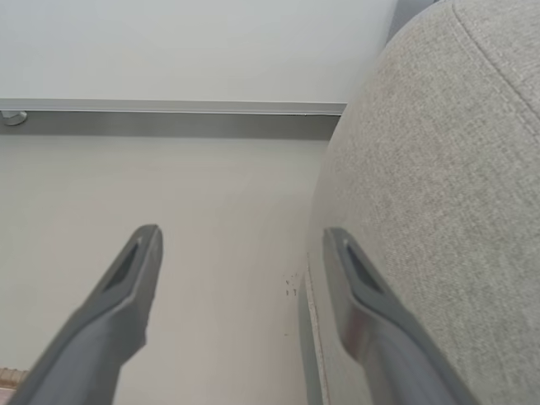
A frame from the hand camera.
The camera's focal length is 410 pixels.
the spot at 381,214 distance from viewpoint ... 0.19 meters
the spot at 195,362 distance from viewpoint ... 0.36 meters
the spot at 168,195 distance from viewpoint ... 0.51 meters
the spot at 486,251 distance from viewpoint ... 0.14 meters
